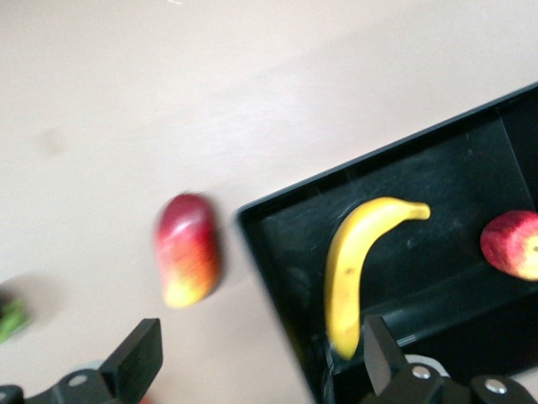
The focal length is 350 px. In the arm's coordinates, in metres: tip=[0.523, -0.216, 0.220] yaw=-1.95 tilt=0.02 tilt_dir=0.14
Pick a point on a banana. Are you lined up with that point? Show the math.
Banana: at (382, 213)
Going straight down, the gripper lands at: (280, 234)
Gap right in the image ≈ 0.103 m
Gap up in the image ≈ 0.029 m
Image right, in the arm's axes = (cos(yaw), sin(yaw)) = (cos(-1.95), sin(-1.95)) = (-0.370, -0.929)
Image up, in the arm's axes = (-sin(yaw), cos(yaw)) = (0.929, -0.370)
Move = gap right × image right + gap up × image up = 0.103 × (-0.370, -0.929) + 0.029 × (0.929, -0.370) = (-0.011, -0.106) m
Target = tip + move = (0.523, -0.216) + (-0.011, -0.106) = (0.512, -0.322) m
Distance to move = √((-0.011)² + (-0.106)²) = 0.107 m
Lined up (within 0.02 m)? 0.107 ≥ 0.02, so no
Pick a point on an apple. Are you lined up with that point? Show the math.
Apple: at (524, 243)
Going straight down, the gripper lands at: (280, 234)
Gap right in the image ≈ 0.241 m
Gap up in the image ≈ -0.002 m
Image right, in the arm's axes = (cos(yaw), sin(yaw)) = (cos(-1.95), sin(-1.95)) = (-0.370, -0.929)
Image up, in the arm's axes = (-sin(yaw), cos(yaw)) = (0.929, -0.370)
Move = gap right × image right + gap up × image up = 0.241 × (-0.370, -0.929) + (-0.002) × (0.929, -0.370) = (-0.091, -0.223) m
Target = tip + move = (0.523, -0.216) + (-0.091, -0.223) = (0.432, -0.439) m
Distance to move = √((-0.091)² + (-0.223)²) = 0.241 m
Lined up (within 0.02 m)? 0.241 ≥ 0.02, so no
